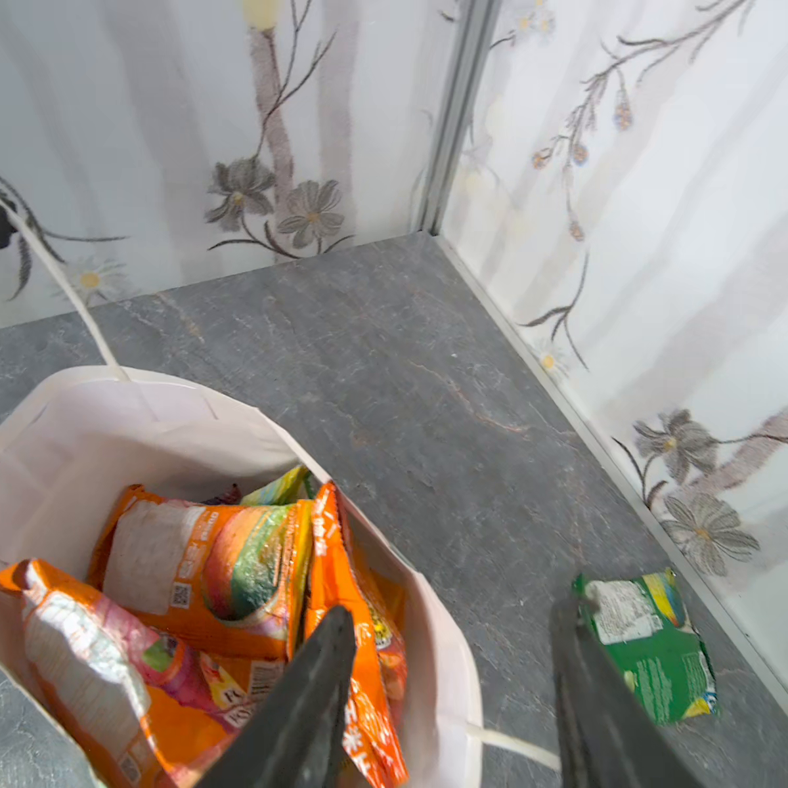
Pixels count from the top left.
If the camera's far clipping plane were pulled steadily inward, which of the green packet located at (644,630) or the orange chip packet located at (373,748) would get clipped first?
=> the green packet
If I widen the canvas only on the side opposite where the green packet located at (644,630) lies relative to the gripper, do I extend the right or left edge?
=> left
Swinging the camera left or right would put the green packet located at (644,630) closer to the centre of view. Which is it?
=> right
